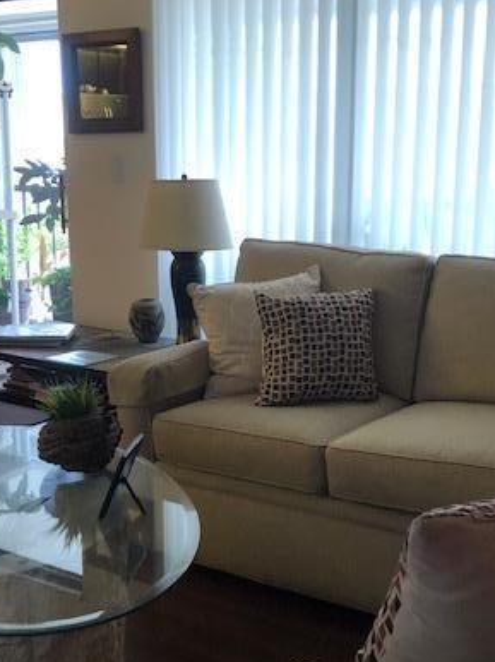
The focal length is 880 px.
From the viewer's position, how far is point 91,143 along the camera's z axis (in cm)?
412

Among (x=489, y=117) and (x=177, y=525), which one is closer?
(x=177, y=525)

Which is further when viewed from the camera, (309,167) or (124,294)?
(124,294)

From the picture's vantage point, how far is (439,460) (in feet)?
7.23

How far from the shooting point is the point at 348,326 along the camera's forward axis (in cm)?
274

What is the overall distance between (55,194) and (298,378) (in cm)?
309

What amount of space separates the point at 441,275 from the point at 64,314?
10.5 feet

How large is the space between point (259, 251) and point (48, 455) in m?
1.37

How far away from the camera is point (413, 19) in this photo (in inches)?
124

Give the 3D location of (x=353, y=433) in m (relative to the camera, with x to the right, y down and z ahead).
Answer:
(0.30, 0.29, 2.43)

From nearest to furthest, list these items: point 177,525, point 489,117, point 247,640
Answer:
point 177,525, point 247,640, point 489,117

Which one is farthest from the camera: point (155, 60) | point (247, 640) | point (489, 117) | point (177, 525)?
point (155, 60)

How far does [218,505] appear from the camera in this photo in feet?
8.60

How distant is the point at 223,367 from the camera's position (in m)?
2.90

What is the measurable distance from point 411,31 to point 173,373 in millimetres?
1495

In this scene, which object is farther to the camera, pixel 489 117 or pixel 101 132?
pixel 101 132

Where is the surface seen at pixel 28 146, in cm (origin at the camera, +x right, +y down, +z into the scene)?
(-129, -108, 529)

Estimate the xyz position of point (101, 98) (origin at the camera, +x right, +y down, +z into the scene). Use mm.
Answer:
(-647, -1030, 4000)

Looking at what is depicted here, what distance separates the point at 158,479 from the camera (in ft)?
7.21

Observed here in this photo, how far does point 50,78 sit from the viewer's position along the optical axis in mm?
5141

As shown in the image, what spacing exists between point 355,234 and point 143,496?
5.45ft

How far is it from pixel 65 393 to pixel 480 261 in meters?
1.48

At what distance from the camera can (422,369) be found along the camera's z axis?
287 centimetres
